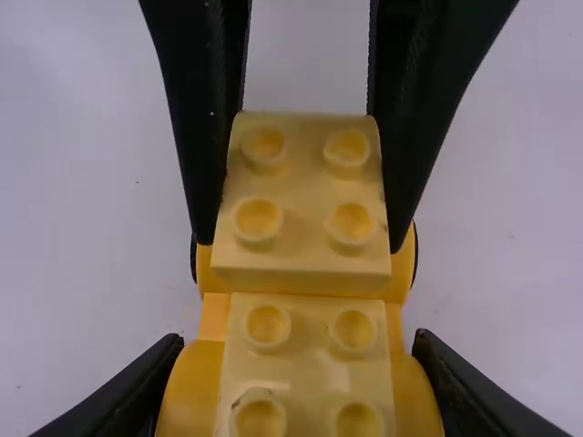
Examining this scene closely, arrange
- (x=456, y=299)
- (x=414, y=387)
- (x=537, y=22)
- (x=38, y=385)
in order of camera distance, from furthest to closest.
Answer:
(x=537, y=22) > (x=456, y=299) > (x=38, y=385) > (x=414, y=387)

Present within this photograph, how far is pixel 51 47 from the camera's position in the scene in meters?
0.169

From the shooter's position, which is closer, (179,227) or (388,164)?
(388,164)

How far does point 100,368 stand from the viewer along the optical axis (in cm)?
10.0

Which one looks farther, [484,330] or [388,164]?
[484,330]

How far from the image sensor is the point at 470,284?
121 millimetres

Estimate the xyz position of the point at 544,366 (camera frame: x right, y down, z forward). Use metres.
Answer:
(0.077, 0.044, 0.108)

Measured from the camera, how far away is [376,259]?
6.8 centimetres

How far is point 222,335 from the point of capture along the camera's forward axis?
3.17 inches

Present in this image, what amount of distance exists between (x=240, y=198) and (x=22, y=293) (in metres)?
0.087

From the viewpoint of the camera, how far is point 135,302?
110 millimetres

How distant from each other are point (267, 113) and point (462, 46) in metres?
0.040

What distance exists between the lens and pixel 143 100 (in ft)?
0.508

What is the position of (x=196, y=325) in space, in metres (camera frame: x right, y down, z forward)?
(-0.029, 0.031, 0.107)

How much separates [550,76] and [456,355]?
18.2 centimetres

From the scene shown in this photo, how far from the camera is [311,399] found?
0.062 m

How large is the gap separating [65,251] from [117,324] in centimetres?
3.3

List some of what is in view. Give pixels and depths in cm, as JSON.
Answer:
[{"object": "yellow blocks", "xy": [304, 201], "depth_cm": 7.1}]
